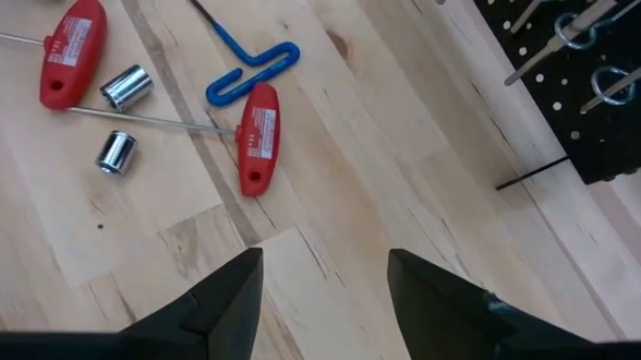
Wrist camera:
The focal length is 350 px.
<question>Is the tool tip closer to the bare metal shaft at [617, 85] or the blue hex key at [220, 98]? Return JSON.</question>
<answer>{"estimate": "blue hex key"}</answer>
